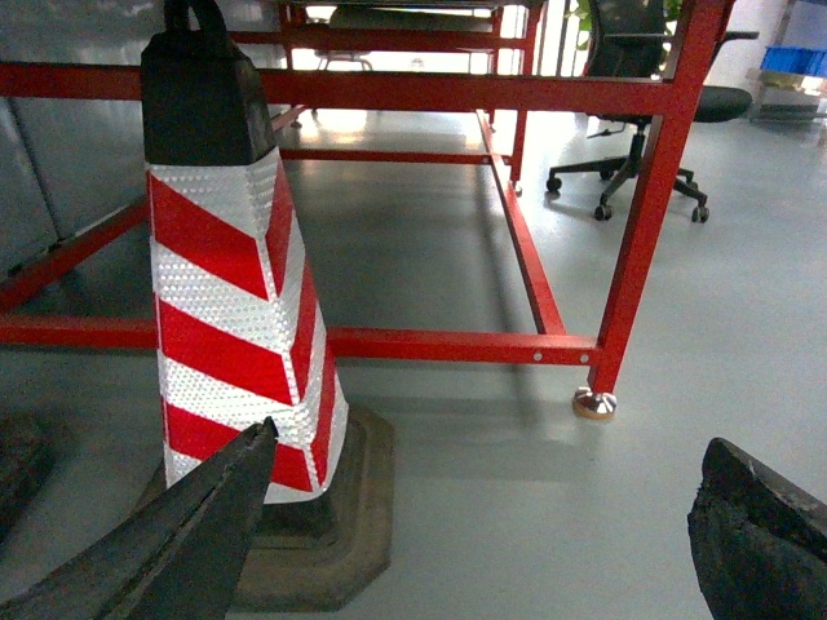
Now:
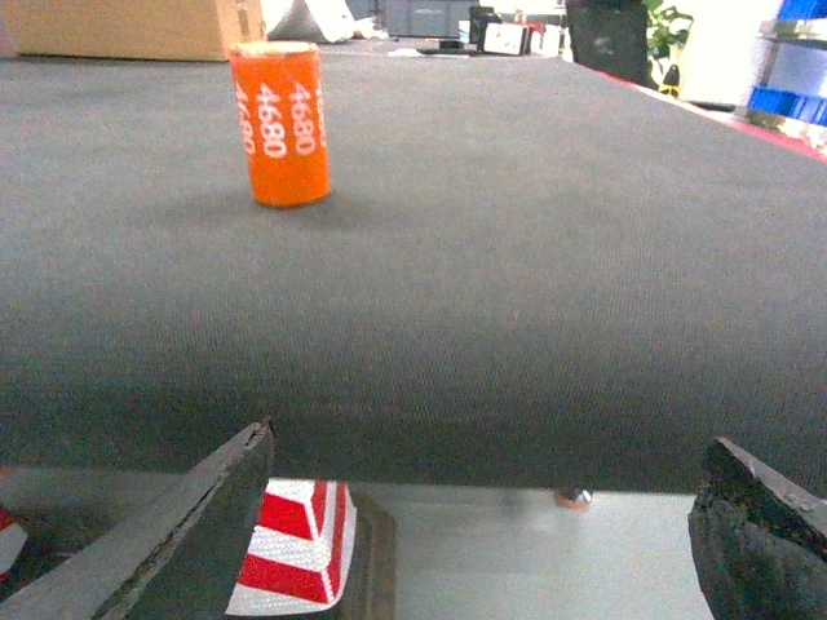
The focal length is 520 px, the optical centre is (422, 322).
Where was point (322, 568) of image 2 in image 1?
[304, 445]
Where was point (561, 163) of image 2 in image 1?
out of view
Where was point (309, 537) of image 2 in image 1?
[289, 401]
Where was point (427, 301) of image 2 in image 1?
out of view
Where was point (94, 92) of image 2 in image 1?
out of view
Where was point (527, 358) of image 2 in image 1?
out of view
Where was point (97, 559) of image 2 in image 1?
on the gripper
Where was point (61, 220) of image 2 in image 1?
out of view
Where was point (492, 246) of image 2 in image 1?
out of view
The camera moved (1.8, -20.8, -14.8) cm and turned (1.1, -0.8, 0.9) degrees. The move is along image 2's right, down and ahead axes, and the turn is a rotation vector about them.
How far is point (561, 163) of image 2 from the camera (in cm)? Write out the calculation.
Same point in image 1: out of view, so can't triangulate
Depth: about 41.1 cm
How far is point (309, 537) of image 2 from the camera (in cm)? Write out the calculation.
Same point in image 1: (289, 401)
Lens distortion: small
Without the rotation = (289, 401) rotated by (-1.1, 0.8, -0.9) degrees = (298, 413)
Disparity in y = 413 - 537 = -124 px
Pixels from centre = 413 - 322 = 91 px
Depth = (focal length * move down - pixels from centre * move ahead) / disparity = (520 * (-20.8) - 91 * (-14.8)) / (-124) = (-10816 - (-1346.8)) / (-124) = -9469.2 / (-124) = 76.4 cm
